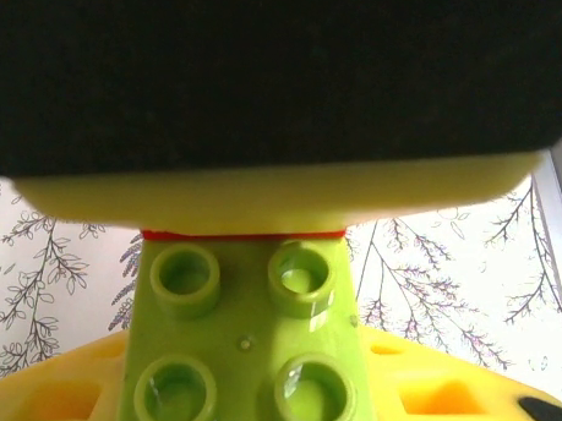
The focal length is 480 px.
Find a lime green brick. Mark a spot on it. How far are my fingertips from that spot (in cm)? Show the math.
Where the fingertips would meet: at (246, 350), depth ≈ 9.4 cm
Lime green brick: at (245, 377), depth ≈ 5.8 cm
Forward = object depth - fingertip depth = 5.8 - 9.4 = -3.6 cm
Right of the fingertips ≈ -0.1 cm
Down from the fingertips ≈ -1.0 cm
Distance = √(forward² + right² + down²) = √((-3.6)² + (-0.1)² + (-1.0)²) = 3.7 cm
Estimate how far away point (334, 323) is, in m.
0.06
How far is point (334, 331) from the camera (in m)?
0.06
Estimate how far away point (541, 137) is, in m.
0.03
